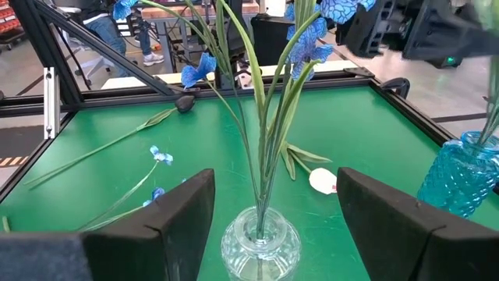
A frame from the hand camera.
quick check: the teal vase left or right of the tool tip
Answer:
right
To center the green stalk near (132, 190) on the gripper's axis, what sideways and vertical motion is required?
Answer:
18.6 centimetres left, 15.1 centimetres down
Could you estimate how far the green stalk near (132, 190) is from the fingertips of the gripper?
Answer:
33.5 centimetres
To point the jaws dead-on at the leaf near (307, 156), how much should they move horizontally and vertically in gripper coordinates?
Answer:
8.7 centimetres right, 11.8 centimetres down
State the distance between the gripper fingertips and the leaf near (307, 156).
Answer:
32.5 centimetres
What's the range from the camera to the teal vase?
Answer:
24.9 centimetres
